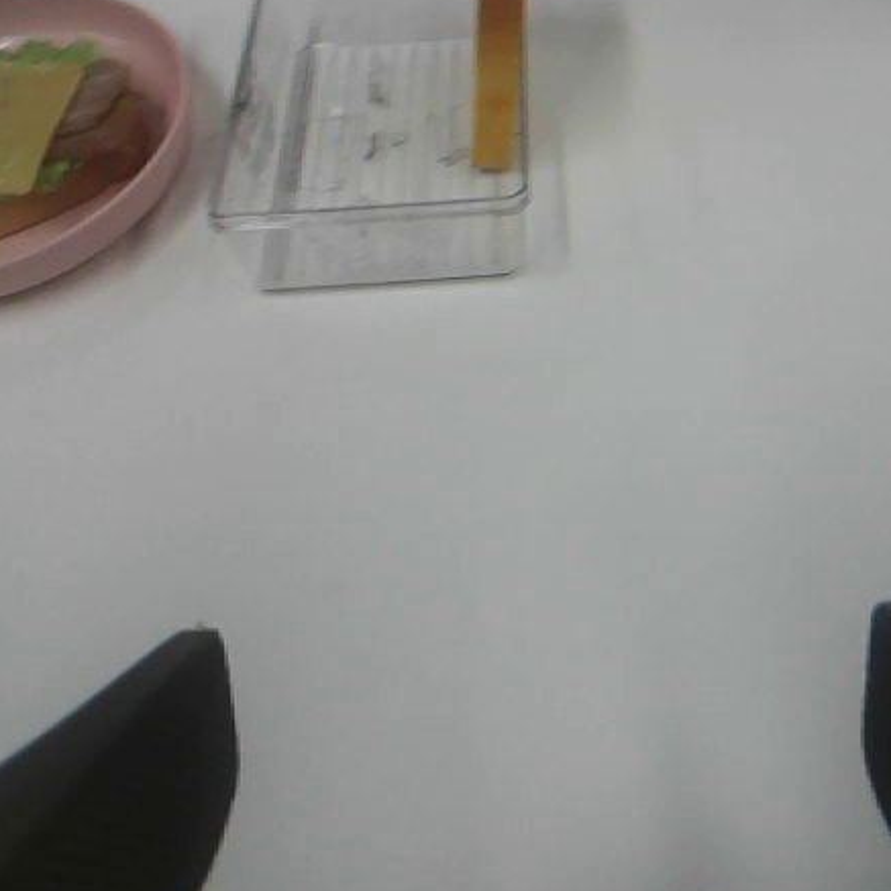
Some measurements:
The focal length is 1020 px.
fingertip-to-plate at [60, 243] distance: 0.39 m.
